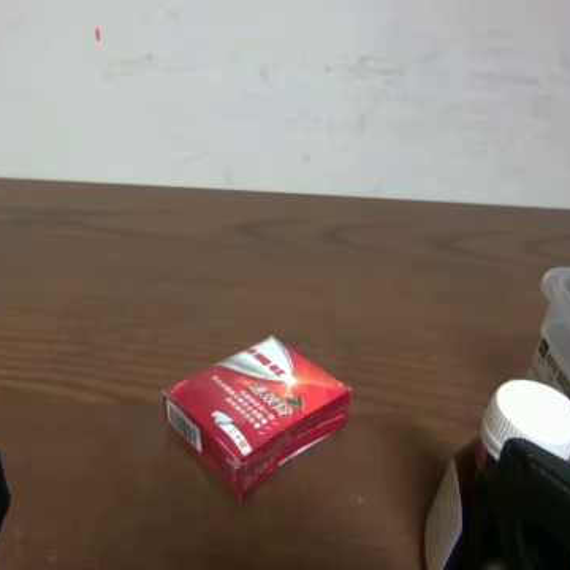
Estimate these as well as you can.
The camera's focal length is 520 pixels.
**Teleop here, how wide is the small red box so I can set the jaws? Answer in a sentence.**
In reality, the small red box is 3.3 in wide.

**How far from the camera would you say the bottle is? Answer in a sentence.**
The range from the camera to the bottle is 7.2 in.

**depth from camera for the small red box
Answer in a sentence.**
The small red box has a depth from the camera of 11.0 in.

